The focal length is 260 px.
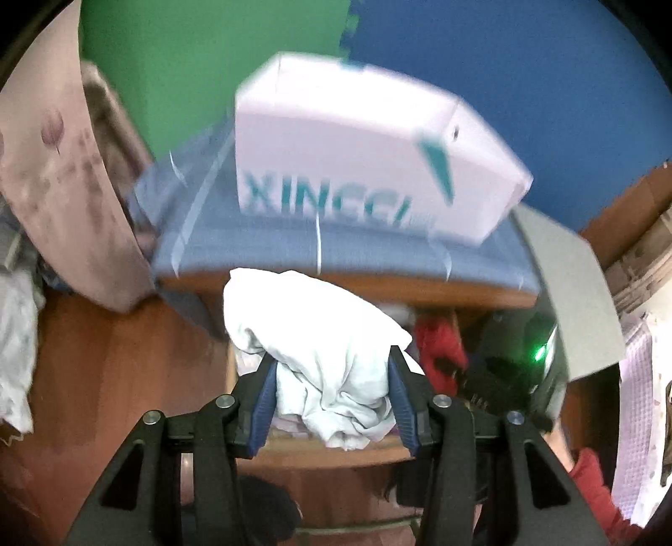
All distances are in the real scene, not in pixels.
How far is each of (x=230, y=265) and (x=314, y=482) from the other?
59.7 centimetres

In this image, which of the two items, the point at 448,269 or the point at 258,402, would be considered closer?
the point at 258,402

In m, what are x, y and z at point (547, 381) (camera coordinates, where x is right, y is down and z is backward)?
(0.210, 0.095, -0.179)

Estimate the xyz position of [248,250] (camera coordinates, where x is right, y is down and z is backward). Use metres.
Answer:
(-0.072, -0.030, -0.208)

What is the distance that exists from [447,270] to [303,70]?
0.344 m

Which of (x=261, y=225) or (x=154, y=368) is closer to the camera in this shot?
(x=261, y=225)

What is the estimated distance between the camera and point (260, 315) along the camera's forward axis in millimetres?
109

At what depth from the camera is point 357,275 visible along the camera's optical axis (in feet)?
0.768

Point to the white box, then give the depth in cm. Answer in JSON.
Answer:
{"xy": [357, 156], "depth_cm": 19.6}

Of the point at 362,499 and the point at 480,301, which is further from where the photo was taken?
the point at 362,499

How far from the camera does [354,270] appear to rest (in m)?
0.227

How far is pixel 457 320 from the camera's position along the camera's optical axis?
1.399 ft

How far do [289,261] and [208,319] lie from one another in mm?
239

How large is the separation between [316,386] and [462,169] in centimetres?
21.4

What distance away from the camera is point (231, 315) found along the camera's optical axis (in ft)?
0.369

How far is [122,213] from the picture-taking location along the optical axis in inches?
16.42

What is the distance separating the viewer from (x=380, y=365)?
114mm

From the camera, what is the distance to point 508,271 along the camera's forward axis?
26.4 cm
